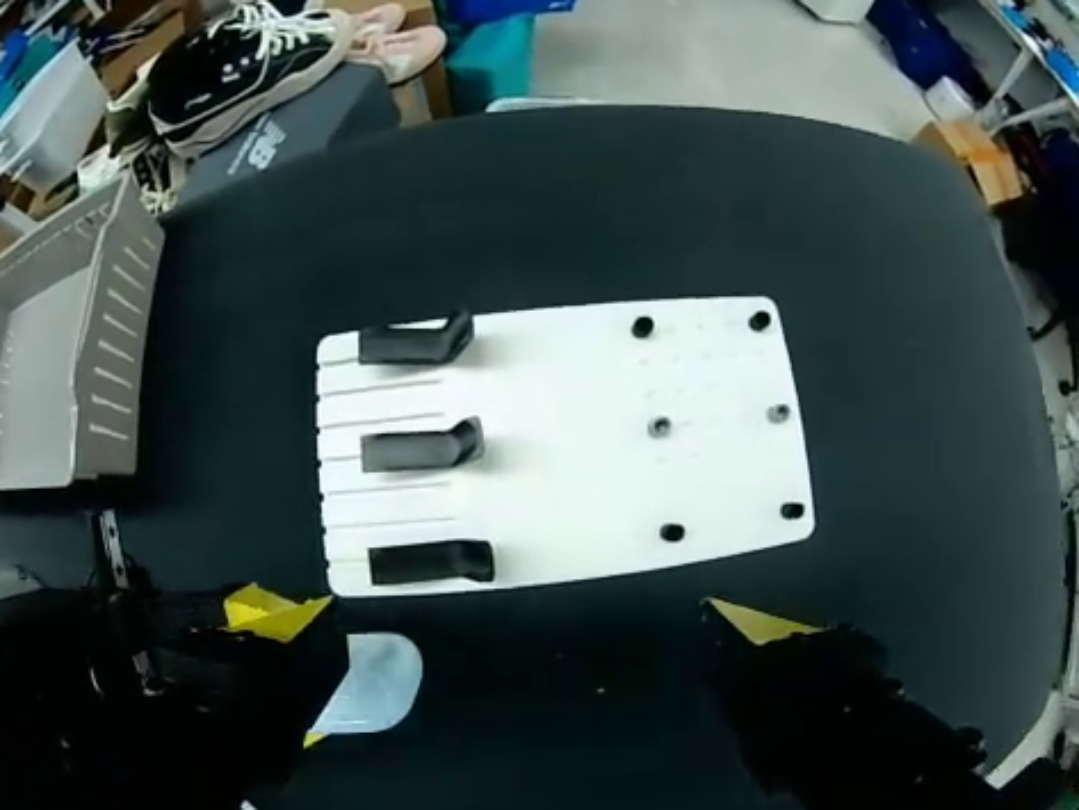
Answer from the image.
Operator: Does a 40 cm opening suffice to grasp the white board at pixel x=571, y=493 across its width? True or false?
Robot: true
